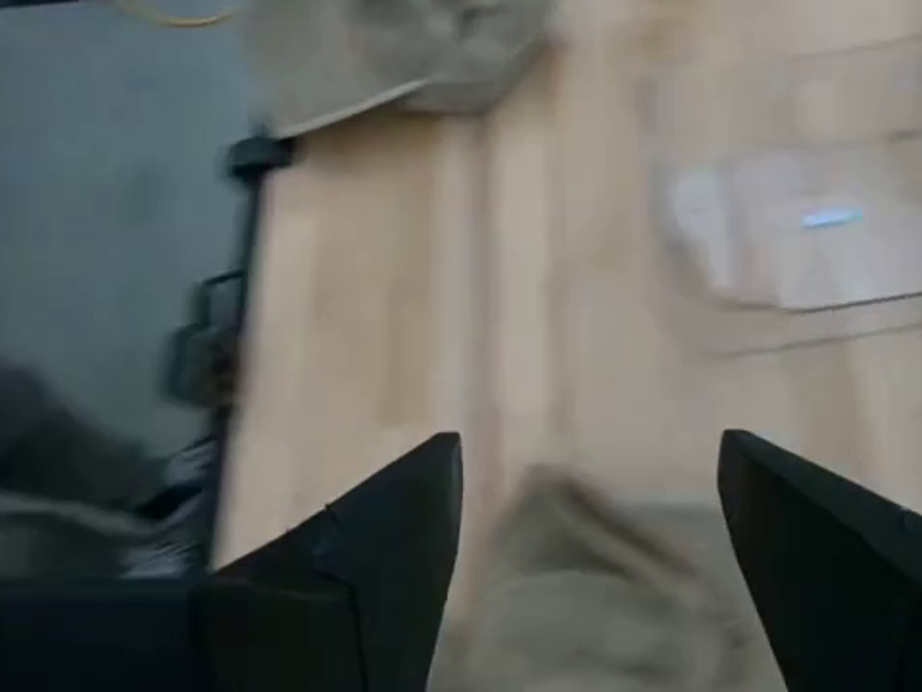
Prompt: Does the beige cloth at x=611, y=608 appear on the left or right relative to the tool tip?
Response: right

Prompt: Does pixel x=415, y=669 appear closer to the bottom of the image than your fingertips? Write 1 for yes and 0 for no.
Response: 1

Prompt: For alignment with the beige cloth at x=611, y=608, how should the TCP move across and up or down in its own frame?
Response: 3.7 cm right, 20.5 cm down

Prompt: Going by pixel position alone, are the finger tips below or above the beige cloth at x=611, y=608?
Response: above

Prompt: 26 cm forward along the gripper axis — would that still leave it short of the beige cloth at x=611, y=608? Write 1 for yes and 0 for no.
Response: 0

